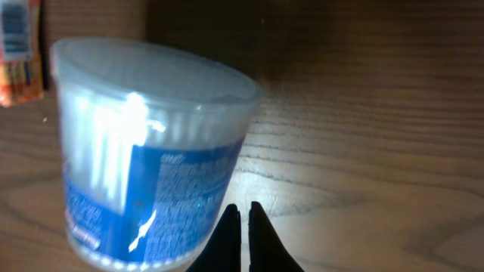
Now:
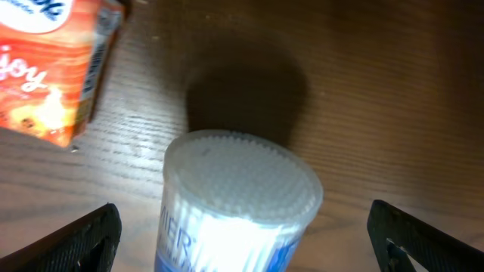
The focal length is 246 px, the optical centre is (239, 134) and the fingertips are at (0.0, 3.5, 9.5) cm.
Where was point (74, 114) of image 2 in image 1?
[4, 73]
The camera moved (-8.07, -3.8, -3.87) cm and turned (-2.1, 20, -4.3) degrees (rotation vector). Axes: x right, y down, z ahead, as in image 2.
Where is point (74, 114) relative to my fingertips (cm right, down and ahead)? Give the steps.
Same point in image 1: (4, 73)
Lens distortion: small
Corrected for the turn = (4, 73) rotated by (2.1, -20, 4.3) degrees = (-255, -12)
Disparity in x = -255 - 74 = -329 px
Pixels from centre = -255 - 239 = -494 px
Depth = (focal length × move right - pixels from centre × move ahead) / disparity = (246 × (-8.07) - (-494) × (-3.87)) / (-329) = (-1985.22 - 1911.78) / (-329) = -3897 / (-329) = 11.8 cm
Right of the camera = (x - centre x) × depth / focal length = (74 - 239) × 11.8 / 246 = -7.9 cm
Down from the camera = (y - centre y) × depth / focal length = (114 - 134) × 11.8 / 246 = -1.0 cm
Offset = (right, down, depth) - fingertips = (-7.9, -1.0, 11.8) - (0.0, 3.5, 9.5) = (-7.9, -4.5, 2.3) cm
Between the fingers? no
